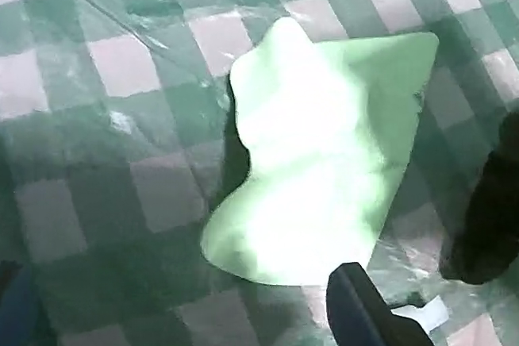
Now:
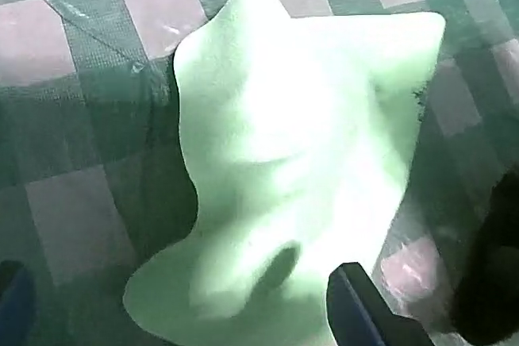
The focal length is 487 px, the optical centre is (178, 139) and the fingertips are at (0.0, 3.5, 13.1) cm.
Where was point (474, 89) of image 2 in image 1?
[467, 90]
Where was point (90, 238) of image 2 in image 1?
[175, 201]
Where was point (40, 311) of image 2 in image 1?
[142, 253]
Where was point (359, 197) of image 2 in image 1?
[369, 175]
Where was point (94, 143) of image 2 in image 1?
[176, 135]
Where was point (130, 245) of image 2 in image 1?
[205, 207]
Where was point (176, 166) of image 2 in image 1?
[236, 151]
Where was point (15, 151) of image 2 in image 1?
[120, 141]
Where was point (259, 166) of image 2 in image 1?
[293, 146]
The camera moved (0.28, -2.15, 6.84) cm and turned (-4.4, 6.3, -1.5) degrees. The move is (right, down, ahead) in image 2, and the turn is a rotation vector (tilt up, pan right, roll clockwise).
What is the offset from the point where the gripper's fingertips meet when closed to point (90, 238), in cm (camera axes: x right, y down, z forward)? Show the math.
In image 1: (175, 201)
Lens distortion: small
Without the rotation = (175, 201) rotated by (4.4, -6.3, 1.5) degrees = (120, 163)
Parallax in y = 163 - 238 = -75 px
Pixels from centre = 163 - 139 = 24 px
Depth = (focal length * move down - pixels from centre * move ahead) / parallax = (487 * (-2.15) - 24 * 6.84) / (-75) = (-1047.05 - 164.16) / (-75) = -1211.21 / (-75) = 16.1 cm
Right of the camera ~ -3.0 cm
Down from the camera ~ 3.4 cm
From the fingertips = (right, down, depth) - fingertips = (-3.0, 3.4, 16.1) - (0.0, 3.5, 13.1) = (-3.0, -0.1, 3.0) cm
Between the fingers? no
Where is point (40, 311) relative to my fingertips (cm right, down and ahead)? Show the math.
In image 1: (142, 253)
Lens distortion: too large to triangulate
Depth by eye ~ 14.3 cm
Right of the camera ~ -4.3 cm
Down from the camera ~ 5.4 cm
From the fingertips = (right, down, depth) - fingertips = (-4.3, 5.4, 14.3) - (0.0, 3.5, 13.1) = (-4.3, 1.9, 1.2) cm
Between the fingers? no
